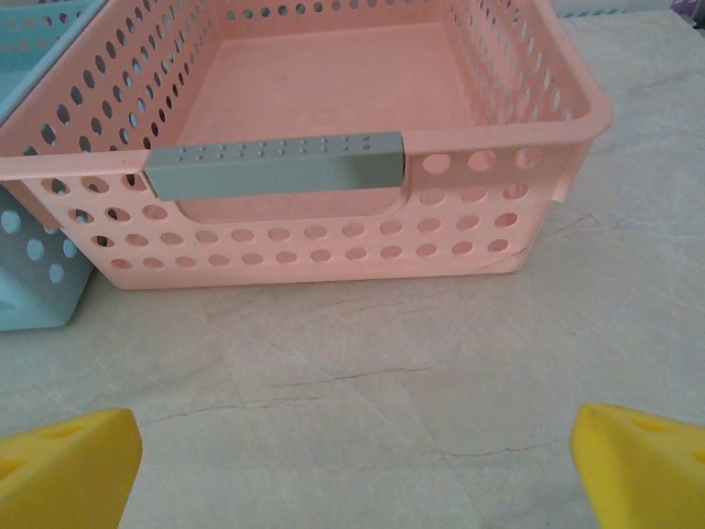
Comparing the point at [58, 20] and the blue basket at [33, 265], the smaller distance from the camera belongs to the blue basket at [33, 265].
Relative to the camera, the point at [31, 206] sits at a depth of 15.7 centimetres.
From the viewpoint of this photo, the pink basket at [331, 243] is 17.4 centimetres away.
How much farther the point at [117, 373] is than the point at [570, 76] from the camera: 3.3 centimetres.
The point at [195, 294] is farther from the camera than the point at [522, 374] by 3.8 centimetres.
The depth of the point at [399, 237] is 17.1 centimetres.
